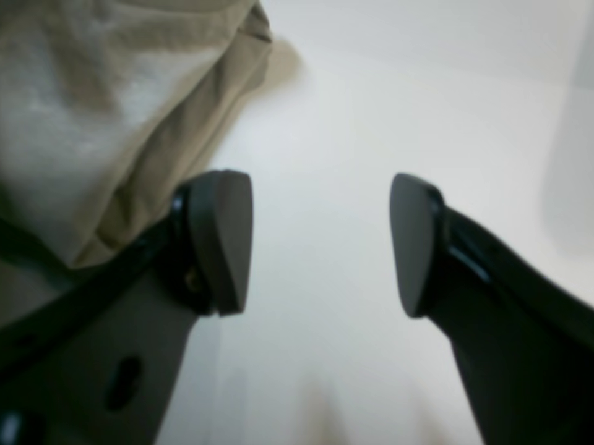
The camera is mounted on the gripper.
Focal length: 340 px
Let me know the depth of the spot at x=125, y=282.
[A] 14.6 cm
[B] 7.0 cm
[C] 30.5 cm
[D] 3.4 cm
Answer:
[B]
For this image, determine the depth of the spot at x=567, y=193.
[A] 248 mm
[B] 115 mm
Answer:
[A]
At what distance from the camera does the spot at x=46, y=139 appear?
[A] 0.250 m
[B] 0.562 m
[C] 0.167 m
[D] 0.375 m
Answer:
[C]
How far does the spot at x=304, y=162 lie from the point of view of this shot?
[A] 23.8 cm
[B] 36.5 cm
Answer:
[A]
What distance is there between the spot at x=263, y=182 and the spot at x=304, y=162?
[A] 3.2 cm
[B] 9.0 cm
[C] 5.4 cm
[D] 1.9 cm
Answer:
[A]
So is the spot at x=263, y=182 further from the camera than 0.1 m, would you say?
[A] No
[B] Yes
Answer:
[B]
